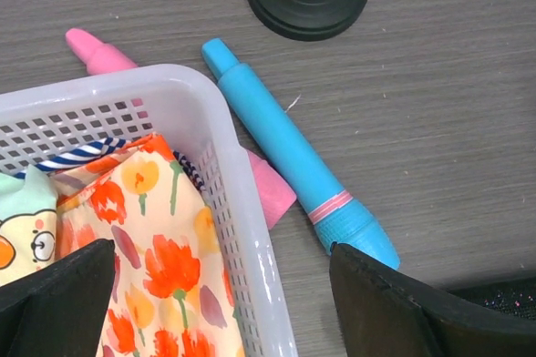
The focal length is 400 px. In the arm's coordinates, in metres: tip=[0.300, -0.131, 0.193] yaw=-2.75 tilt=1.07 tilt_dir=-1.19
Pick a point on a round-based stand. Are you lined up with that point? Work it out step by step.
Round-based stand: pixel (306, 9)
Going straight down, the gripper lands at: (219, 260)
Offset right in the picture: about 0.075 m
Offset up in the picture: about 0.216 m
Picture right, in the arm's axes = (cos(yaw), sin(yaw)) = (cos(-2.75), sin(-2.75)) = (-0.924, -0.382)
Picture up, in the arm's axes = (-sin(yaw), cos(yaw)) = (0.382, -0.924)
Move = offset right * picture right + offset up * picture up = 0.075 * (-0.924, -0.382) + 0.216 * (0.382, -0.924) = (0.013, -0.228) m
Goal = tip + move = (0.300, -0.131) + (0.013, -0.228) = (0.313, -0.359) m
Length of the move = sqrt(0.013^2 + (-0.228)^2) = 0.228 m
Lined up (within 0.02 m)? 0.228 >= 0.02, so no
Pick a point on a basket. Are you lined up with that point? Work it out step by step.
Basket: pixel (1, 132)
Going straight down, the gripper lands at: (219, 260)
Offset right in the picture: about -0.137 m
Offset up in the picture: about 0.078 m
Picture right, in the arm's axes = (cos(yaw), sin(yaw)) = (cos(-2.75), sin(-2.75)) = (-0.924, -0.382)
Picture up, in the arm's axes = (-sin(yaw), cos(yaw)) = (0.382, -0.924)
Move = offset right * picture right + offset up * picture up = -0.137 * (-0.924, -0.382) + 0.078 * (0.382, -0.924) = (0.156, -0.020) m
Goal = tip + move = (0.300, -0.131) + (0.156, -0.020) = (0.456, -0.151) m
Length of the move = sqrt(0.156^2 + (-0.020)^2) = 0.157 m
Lined up (within 0.02 m)? 0.157 >= 0.02, so no
